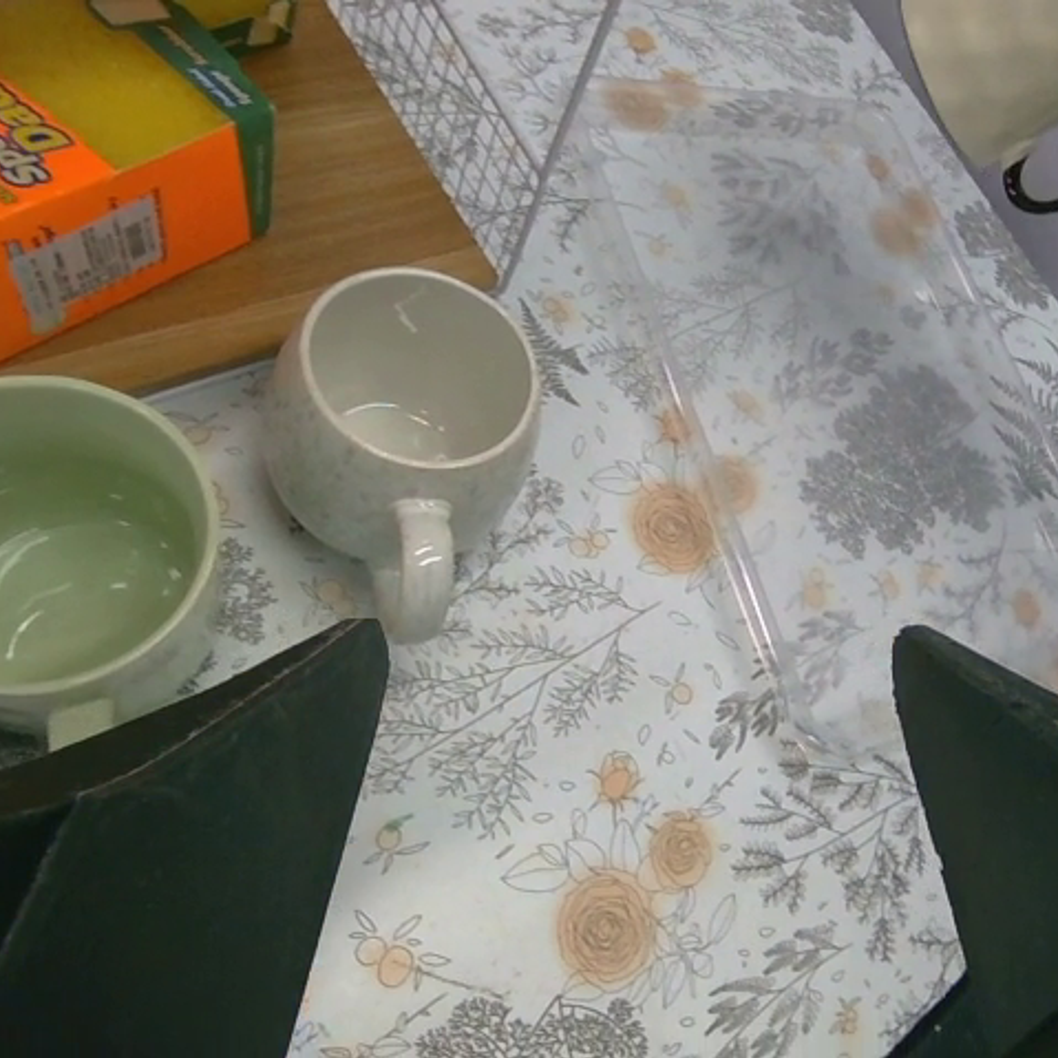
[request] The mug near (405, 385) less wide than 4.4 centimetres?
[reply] No.
